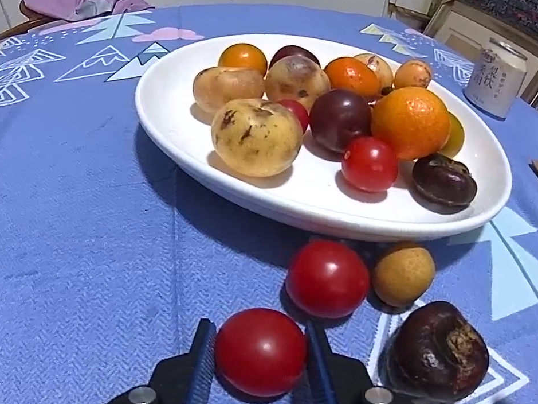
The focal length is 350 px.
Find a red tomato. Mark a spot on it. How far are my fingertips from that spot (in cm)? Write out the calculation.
Where the fingertips would meet: pixel (258, 335), depth ≈ 13.1 cm
Red tomato: pixel (328, 279), depth ≈ 13.0 cm
Ahead = object depth − fingertip depth = 13.0 − 13.1 = -0.1 cm
Right of the fingertips ≈ 2.6 cm
Down from the fingertips ≈ -2.2 cm
Straight-line distance = √(ahead² + right² + down²) = √((-0.1)² + 2.6² + (-2.2)²) = 3.4 cm
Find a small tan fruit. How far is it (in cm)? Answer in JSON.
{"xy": [403, 273], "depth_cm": 13.8}
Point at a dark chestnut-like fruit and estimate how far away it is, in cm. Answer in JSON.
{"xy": [438, 353], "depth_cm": 11.6}
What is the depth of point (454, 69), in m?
0.428
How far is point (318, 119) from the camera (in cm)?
19.3
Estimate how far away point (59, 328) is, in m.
0.127
